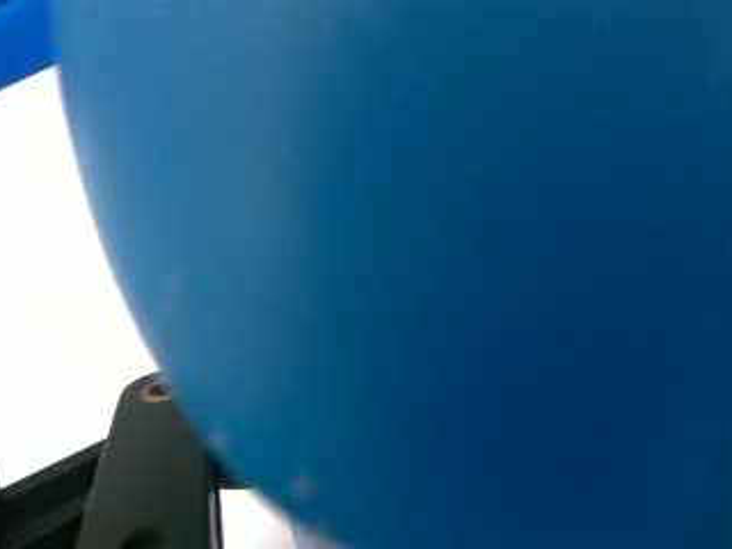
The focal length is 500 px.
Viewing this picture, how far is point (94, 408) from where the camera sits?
17.9 cm

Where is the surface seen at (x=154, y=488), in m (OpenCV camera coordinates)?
(-0.028, 0.028, 0.065)

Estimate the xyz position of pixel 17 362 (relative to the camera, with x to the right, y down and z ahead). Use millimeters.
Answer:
(-137, 35, 193)

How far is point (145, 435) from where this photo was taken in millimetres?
77

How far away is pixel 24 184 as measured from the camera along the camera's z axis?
0.267m

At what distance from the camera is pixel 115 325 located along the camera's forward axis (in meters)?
0.203

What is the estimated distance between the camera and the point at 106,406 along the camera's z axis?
180 millimetres

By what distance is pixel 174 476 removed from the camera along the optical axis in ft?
0.222

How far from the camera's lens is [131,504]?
2.42 inches

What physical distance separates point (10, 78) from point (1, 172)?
108mm

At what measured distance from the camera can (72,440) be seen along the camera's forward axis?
0.171 meters

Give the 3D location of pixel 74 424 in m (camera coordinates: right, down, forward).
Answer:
(-0.104, 0.053, 0.175)

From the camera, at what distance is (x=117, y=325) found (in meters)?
0.203
